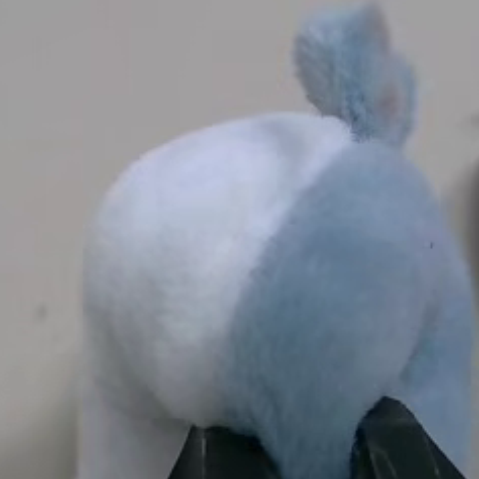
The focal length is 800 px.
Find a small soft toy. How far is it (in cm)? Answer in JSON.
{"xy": [277, 279], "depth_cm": 7.8}
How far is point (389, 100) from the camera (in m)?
0.103
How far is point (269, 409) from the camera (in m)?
0.076
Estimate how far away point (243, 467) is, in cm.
7.3
